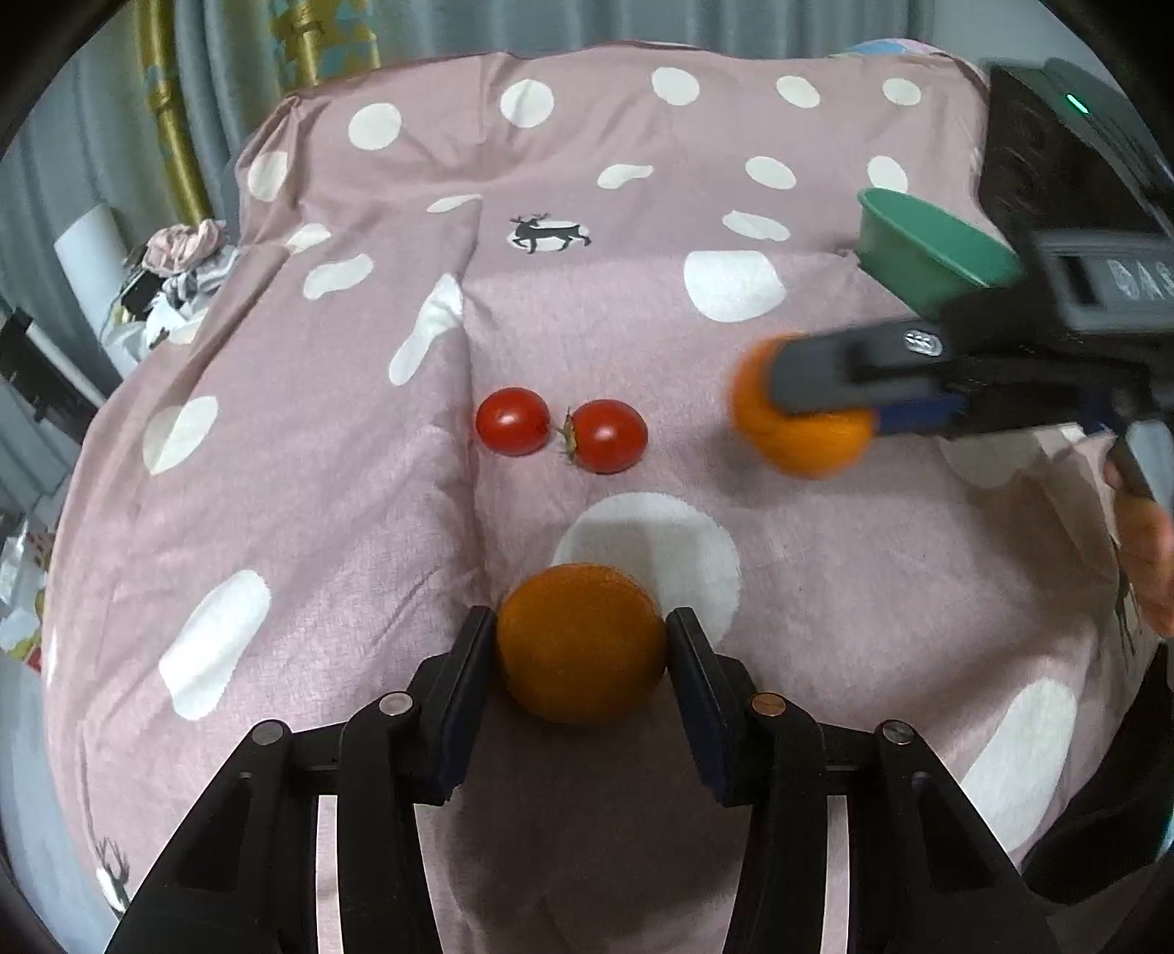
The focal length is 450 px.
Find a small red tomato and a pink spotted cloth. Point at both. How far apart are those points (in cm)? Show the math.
Small red tomato: pixel (511, 419), depth ~ 17.6 cm
Pink spotted cloth: pixel (287, 514), depth ~ 17.4 cm
Difference in the image plane ~ 11.3 cm
Depth difference = 17.6 - 17.4 = 0.2 cm
Total distance = sqrt(difference in the image plane**2 + depth difference**2) = sqrt(11.3**2 + 0.2**2) = 11.3 cm
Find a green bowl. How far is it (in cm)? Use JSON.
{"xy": [919, 249], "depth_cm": 18.7}
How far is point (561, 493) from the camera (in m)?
0.18
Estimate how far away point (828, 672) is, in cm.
12.7
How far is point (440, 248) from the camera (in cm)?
32.0
